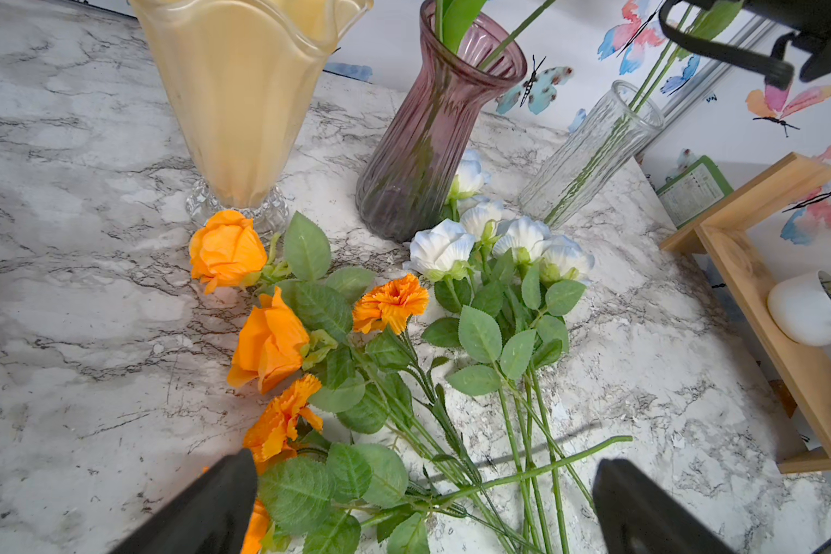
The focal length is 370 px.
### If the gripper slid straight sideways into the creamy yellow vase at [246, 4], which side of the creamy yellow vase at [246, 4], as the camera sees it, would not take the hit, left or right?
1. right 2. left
2. left

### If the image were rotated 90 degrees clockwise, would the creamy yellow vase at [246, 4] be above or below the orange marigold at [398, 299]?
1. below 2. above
2. above

